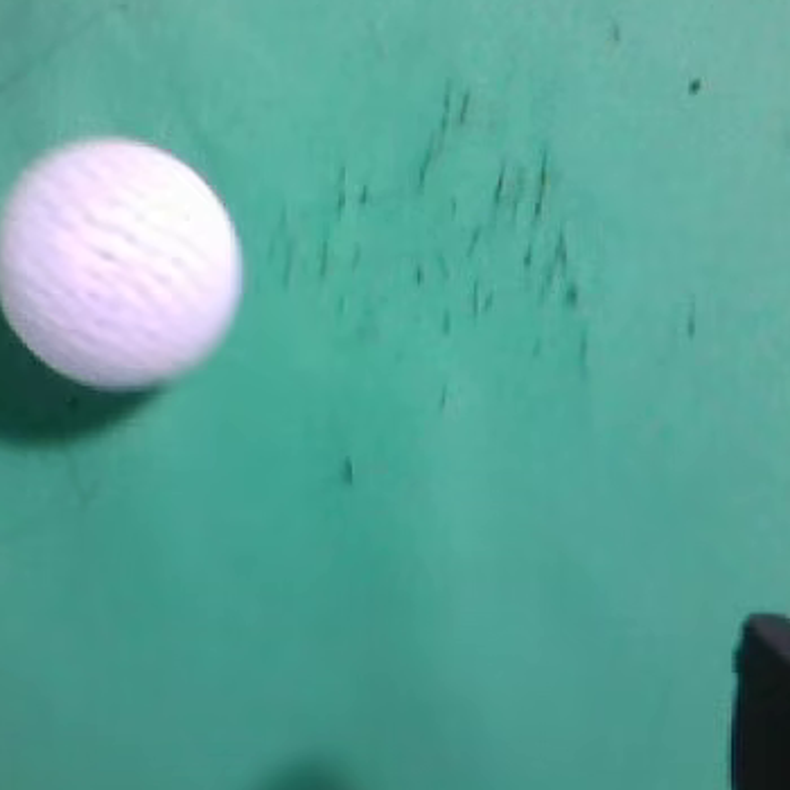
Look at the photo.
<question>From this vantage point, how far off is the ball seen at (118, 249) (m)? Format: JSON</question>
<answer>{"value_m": 0.170}</answer>
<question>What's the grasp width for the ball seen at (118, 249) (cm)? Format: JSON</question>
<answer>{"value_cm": 4.0}</answer>
